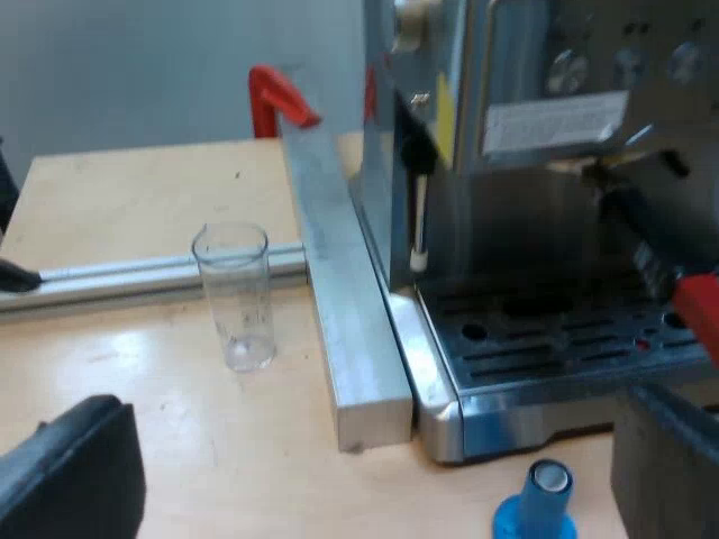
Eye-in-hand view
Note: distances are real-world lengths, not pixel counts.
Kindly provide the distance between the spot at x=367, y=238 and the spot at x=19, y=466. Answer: 49.6 cm.
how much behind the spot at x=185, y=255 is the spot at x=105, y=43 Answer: 44.5 cm.
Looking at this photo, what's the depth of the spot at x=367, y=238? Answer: 57.9 cm.
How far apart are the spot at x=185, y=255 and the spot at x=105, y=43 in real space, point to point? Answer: 61.3 cm.
